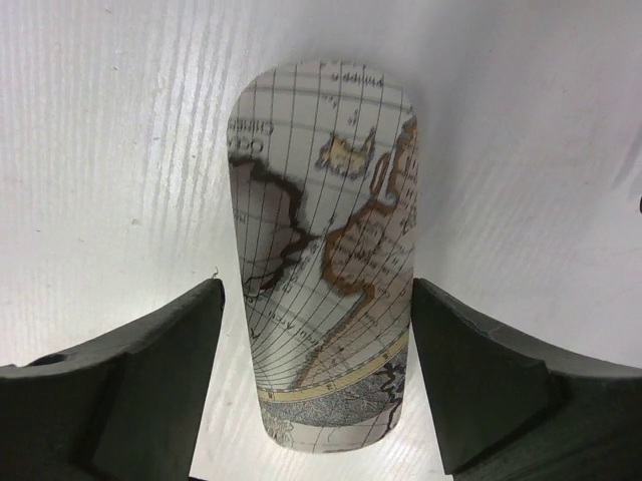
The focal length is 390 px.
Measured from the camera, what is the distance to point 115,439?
0.071 metres

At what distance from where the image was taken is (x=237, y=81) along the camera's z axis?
13.6cm

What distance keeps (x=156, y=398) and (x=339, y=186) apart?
0.075m

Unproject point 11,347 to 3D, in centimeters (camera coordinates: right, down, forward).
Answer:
(-15.0, 5.1, 18.8)

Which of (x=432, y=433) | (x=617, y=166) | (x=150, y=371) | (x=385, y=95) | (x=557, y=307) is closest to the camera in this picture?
(x=150, y=371)

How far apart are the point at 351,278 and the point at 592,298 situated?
4.49 inches

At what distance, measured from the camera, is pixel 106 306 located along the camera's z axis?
0.177 m

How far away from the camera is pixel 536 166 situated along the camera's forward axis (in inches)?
5.70

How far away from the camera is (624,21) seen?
12.5 cm

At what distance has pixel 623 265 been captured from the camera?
16.0 centimetres

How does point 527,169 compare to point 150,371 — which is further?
point 527,169

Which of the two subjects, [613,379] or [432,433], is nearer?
[613,379]

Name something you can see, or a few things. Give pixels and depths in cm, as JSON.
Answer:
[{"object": "case", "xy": [321, 251], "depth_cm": 12.5}]

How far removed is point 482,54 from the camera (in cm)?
13.0

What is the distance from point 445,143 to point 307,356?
0.299ft

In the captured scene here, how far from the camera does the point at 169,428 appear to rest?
0.312 ft

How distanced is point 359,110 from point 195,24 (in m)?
0.065

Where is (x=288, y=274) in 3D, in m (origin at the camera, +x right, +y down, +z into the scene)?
(-0.011, 0.010, 0.128)
